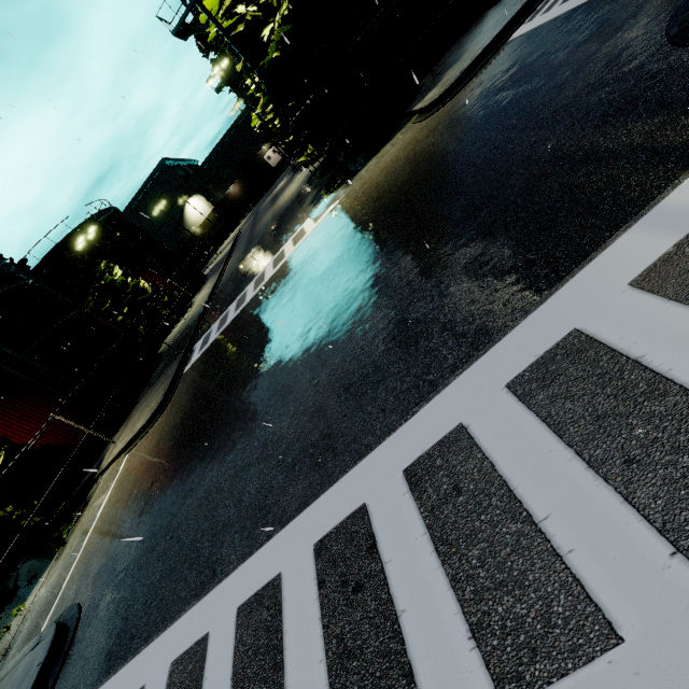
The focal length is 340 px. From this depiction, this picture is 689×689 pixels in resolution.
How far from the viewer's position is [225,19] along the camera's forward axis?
41.4 ft

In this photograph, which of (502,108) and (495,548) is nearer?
(495,548)

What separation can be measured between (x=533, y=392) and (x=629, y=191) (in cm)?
258

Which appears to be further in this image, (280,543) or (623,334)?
(280,543)

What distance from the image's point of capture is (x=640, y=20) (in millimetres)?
5672

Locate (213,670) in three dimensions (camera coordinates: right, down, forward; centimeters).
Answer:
(-151, 376, 398)

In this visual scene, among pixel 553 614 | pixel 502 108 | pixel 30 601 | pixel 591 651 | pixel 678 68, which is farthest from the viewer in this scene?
pixel 30 601

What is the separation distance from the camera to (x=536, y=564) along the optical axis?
7.90 feet

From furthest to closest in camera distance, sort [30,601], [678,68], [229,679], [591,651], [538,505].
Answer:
[30,601] > [678,68] > [229,679] > [538,505] > [591,651]

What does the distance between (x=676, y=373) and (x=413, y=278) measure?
13.0ft

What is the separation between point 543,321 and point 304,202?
64.5 ft

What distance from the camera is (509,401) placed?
3.30 meters

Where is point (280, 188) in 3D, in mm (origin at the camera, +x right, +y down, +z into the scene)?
(-8234, -19996, 44281)

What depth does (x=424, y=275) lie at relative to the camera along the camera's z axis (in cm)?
582

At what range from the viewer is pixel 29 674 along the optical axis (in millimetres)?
7223

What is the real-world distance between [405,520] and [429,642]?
0.92 m

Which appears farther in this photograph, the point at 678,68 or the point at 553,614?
the point at 678,68

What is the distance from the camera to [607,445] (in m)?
2.52

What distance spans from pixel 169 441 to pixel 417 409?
9840 millimetres

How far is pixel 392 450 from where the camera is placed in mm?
4004

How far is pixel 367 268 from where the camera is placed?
7773mm

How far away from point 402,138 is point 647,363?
1280 cm

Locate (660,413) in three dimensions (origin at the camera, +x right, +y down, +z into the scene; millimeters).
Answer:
(2211, 486, 2410)
